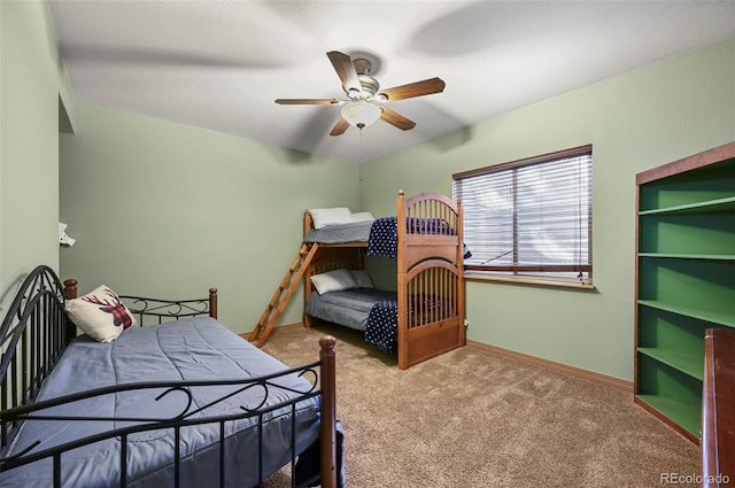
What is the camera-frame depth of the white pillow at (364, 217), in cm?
396.3
